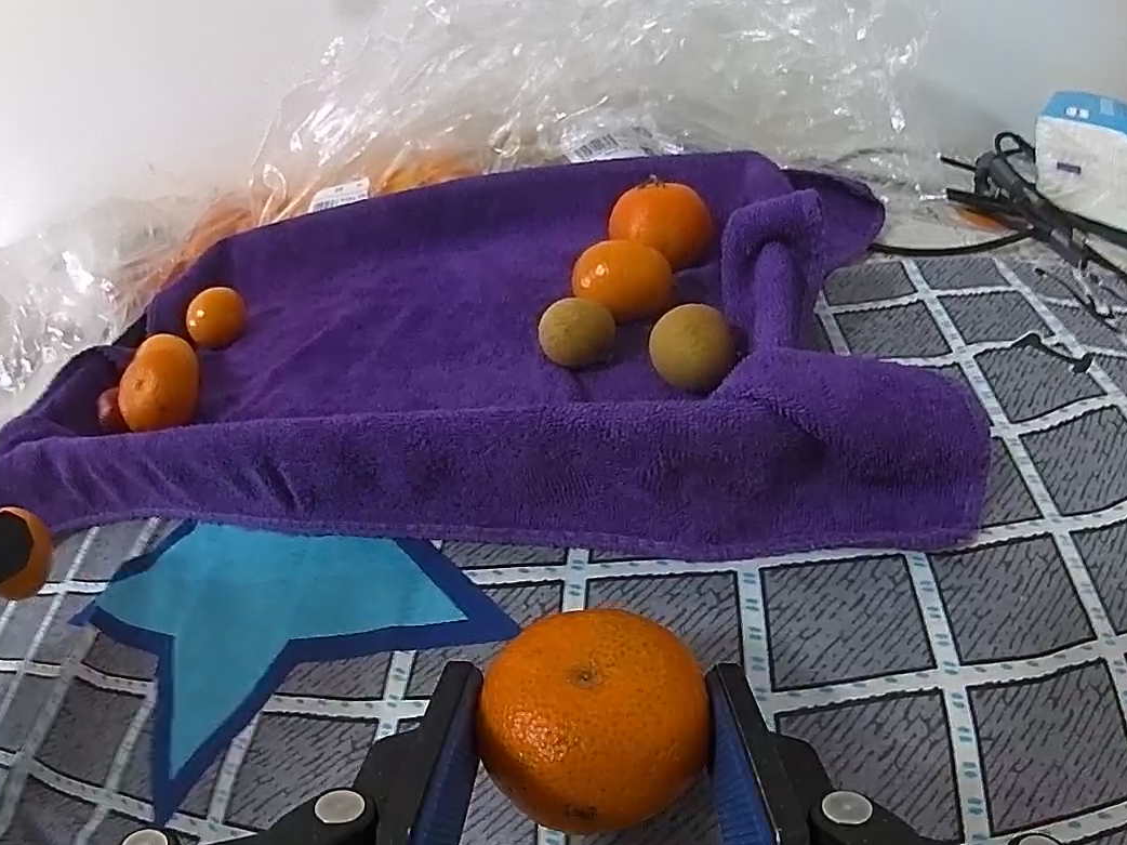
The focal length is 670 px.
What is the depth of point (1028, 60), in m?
0.327
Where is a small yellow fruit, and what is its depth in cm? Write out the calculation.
Location: (690, 343)
Opposite edges: (662, 377), (723, 316)
Size in the image = √((723 − 662)² + (377 − 316)²) = 86 px
Real size ≈ 2.6 cm
Depth = focal length × real size / size in the image = 670 × 2.6 / 86 = 20.3 cm
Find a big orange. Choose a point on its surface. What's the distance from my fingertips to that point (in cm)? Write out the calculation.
Where the fingertips would meet: pixel (598, 695), depth ≈ 12.9 cm
Big orange: pixel (594, 724), depth ≈ 9.8 cm
Ahead = object depth − fingertip depth = 9.8 − 12.9 = -3.1 cm
Right of the fingertips ≈ -0.1 cm
Down from the fingertips ≈ -0.4 cm
Total distance = √(ahead² + right² + down²) = √((-3.1)² + (-0.1)² + (-0.4)²) = 3.1 cm
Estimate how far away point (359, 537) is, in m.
0.191
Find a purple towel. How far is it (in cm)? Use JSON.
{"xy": [769, 461], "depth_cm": 14.8}
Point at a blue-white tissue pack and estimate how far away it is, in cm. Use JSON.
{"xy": [1105, 153], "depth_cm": 23.8}
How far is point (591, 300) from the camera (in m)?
0.217
